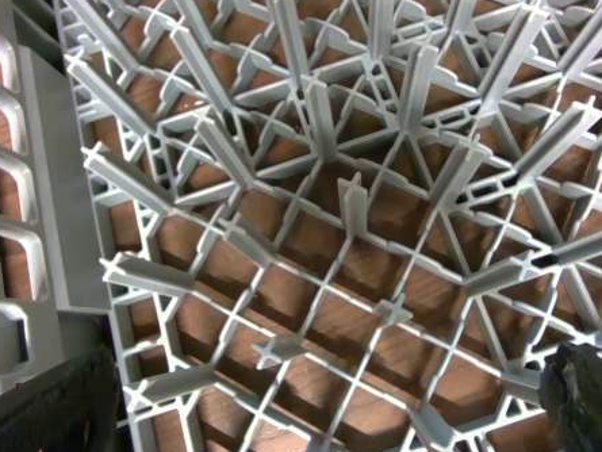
### Of the spot at [6, 368] and the spot at [253, 164], which one is farther from the camera?
the spot at [253, 164]

### How far is the spot at [413, 357] from me, looking through this camera?
25.1 centimetres

### So how far away from us is the spot at [456, 121] in this picture?
26.1 centimetres

### How far is the spot at [80, 253] from me, looking through this camera?
25.1 centimetres

### I'm checking: the spot at [313, 399] further than 20 centimetres from the camera?
yes

### Depth estimate for the spot at [269, 126], please.
27.2 centimetres

